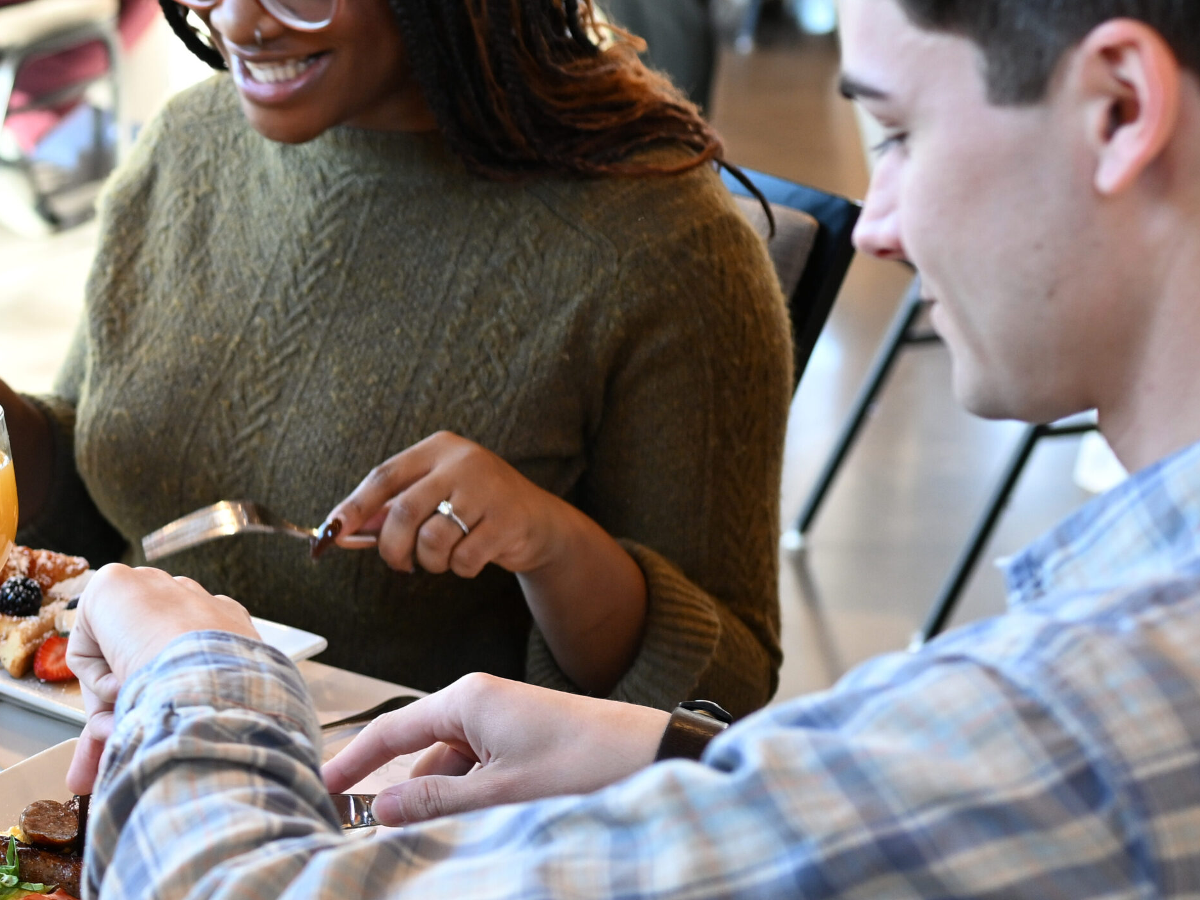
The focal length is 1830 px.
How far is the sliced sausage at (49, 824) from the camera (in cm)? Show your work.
Edge pixels: (19, 824), (84, 824)
Real size ~ 3.7 cm
Apparent size = 84 - 19 = 65 px
Depth = focal length * real size / apparent size = 1830 * 3.7 / 65 = 104.2 cm
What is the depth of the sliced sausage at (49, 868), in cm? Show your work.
Edge pixels: (18, 863), (81, 876)
Real size ~ 3.6 cm
Apparent size = sqrt((81 - 18)**2 + (876 - 863)**2) = 64 px
Depth = focal length * real size / apparent size = 1830 * 3.6 / 64 = 102.9 cm
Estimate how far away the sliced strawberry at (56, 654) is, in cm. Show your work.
Edge pixels: (55, 632), (55, 682)
Real size ~ 3.7 cm
Apparent size = 682 - 632 = 50 px
Depth = focal length * real size / apparent size = 1830 * 3.7 / 50 = 135.4 cm
